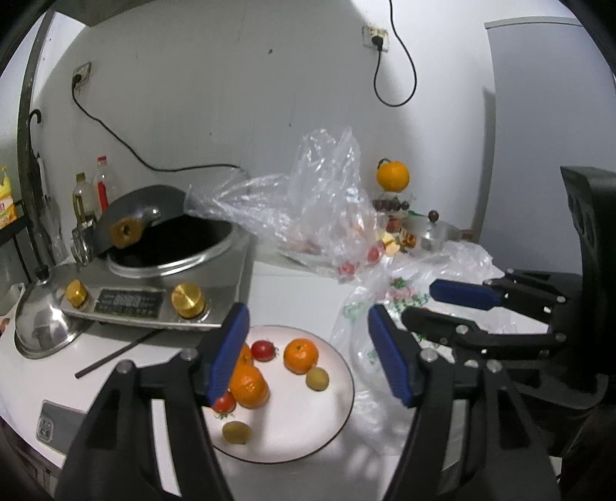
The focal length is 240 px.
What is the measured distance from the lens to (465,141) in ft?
2.368

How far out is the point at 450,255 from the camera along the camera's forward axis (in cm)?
35.9

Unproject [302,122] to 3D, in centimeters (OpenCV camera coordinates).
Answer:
(-1.1, -36.1, 60.8)

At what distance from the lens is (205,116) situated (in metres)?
0.542

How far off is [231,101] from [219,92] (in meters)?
0.048

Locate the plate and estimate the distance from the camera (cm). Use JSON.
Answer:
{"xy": [331, 420], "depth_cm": 18.4}

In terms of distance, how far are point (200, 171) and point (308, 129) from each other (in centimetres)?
33.2

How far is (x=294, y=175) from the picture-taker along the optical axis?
40.0 cm

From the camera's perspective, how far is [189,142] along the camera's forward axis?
562 millimetres

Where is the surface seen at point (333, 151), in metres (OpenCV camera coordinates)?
(0.051, -0.180, 0.408)

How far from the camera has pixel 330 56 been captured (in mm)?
528

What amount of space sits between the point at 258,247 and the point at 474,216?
0.958 meters

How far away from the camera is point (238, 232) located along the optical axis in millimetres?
419

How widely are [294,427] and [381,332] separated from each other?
0.170 m

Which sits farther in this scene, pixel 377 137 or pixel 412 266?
pixel 377 137

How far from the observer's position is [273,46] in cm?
48.8

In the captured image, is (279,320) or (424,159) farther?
(424,159)
